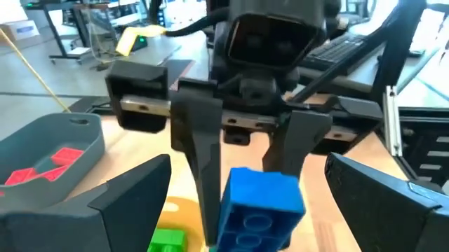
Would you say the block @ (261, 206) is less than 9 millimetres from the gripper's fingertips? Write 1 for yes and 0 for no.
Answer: 0
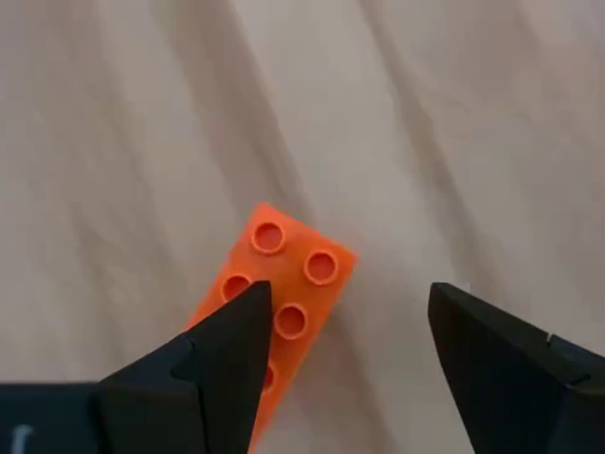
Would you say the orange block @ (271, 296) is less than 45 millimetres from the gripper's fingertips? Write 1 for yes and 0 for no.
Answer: 1
